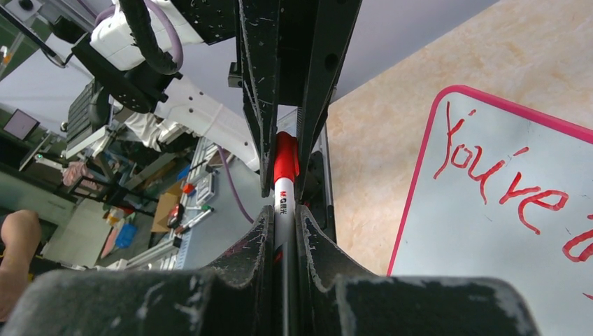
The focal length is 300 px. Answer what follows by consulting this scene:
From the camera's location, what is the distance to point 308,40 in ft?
0.571

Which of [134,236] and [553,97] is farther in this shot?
[134,236]

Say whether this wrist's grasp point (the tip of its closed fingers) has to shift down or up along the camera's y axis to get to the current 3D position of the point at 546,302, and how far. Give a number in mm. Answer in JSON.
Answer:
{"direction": "down", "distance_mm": 70}

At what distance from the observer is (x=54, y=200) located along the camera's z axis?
428.0 cm

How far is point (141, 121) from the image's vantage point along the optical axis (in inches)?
63.55

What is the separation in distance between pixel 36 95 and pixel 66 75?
35.5 centimetres

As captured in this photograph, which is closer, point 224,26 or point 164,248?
point 224,26

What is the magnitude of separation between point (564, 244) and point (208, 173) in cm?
91.7

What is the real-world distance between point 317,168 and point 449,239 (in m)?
0.400

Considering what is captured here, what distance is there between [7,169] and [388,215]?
5243mm

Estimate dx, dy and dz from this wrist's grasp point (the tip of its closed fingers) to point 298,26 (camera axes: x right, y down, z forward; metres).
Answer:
(0.005, -0.102, 0.021)

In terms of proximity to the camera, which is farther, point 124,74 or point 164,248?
point 164,248

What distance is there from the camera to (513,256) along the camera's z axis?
0.729ft

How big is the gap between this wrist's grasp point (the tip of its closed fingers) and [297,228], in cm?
3.4

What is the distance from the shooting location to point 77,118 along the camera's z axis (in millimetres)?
842

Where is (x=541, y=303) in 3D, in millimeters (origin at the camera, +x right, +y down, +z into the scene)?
(170, 92, 207)

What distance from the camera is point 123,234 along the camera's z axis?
3.341 m

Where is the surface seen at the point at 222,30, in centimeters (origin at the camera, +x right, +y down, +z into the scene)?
(-7.0, -13.0, 28.0)

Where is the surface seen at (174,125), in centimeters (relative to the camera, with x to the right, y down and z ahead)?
(-57.7, -21.0, 142.4)

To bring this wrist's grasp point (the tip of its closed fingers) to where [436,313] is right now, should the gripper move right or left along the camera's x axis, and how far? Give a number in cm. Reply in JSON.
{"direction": "right", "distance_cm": 1.9}

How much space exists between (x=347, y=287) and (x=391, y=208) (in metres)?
0.490

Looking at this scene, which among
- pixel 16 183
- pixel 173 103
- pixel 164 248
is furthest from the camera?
pixel 16 183

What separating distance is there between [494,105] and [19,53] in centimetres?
407.4

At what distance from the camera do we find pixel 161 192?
3243mm

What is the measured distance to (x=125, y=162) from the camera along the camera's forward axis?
355.4cm

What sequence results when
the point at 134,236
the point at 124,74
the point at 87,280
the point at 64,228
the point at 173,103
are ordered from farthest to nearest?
the point at 64,228 > the point at 134,236 > the point at 173,103 > the point at 124,74 > the point at 87,280

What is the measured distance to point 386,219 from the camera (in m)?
0.492
